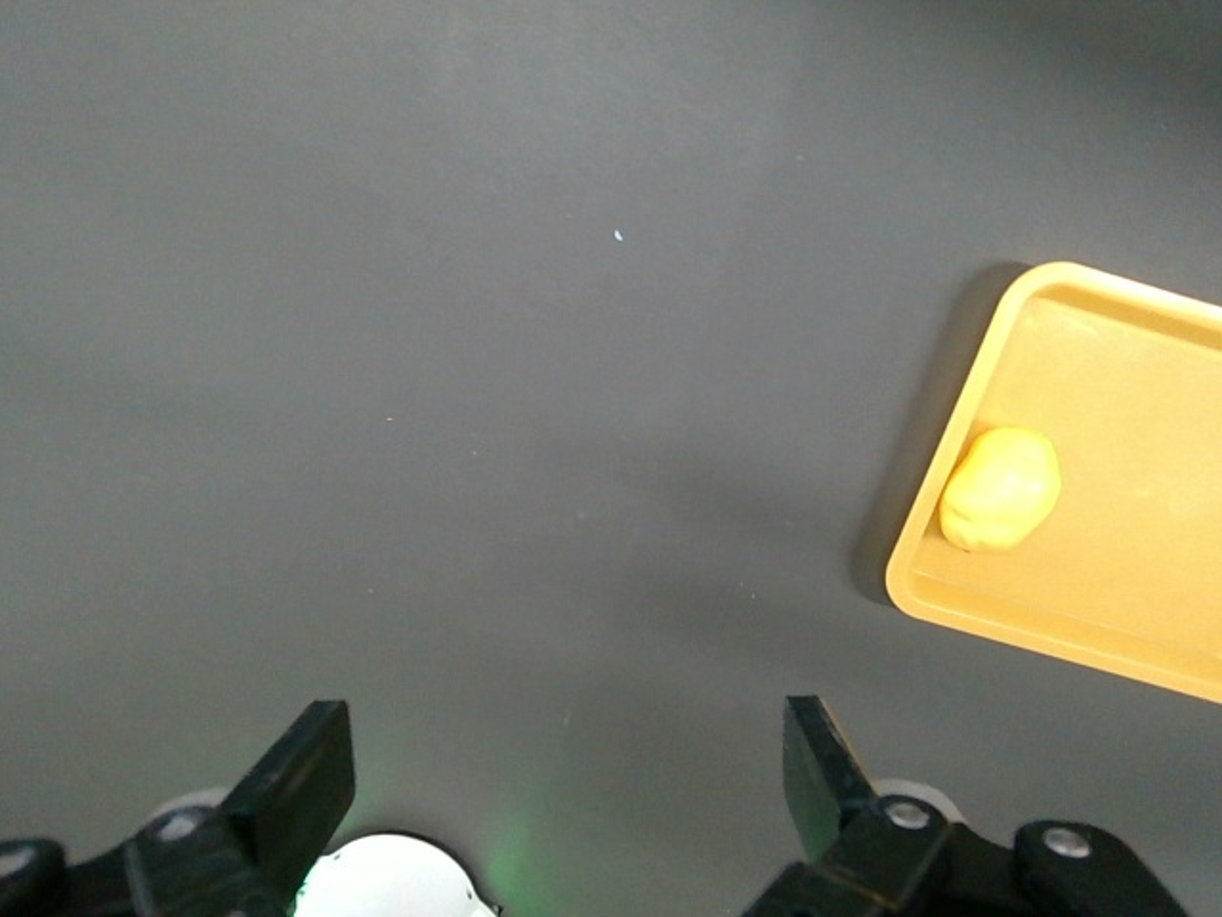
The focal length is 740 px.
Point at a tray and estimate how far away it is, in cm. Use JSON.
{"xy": [1100, 362], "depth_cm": 50.7}
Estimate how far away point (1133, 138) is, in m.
0.468
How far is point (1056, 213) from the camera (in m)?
0.483
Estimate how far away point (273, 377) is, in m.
0.548
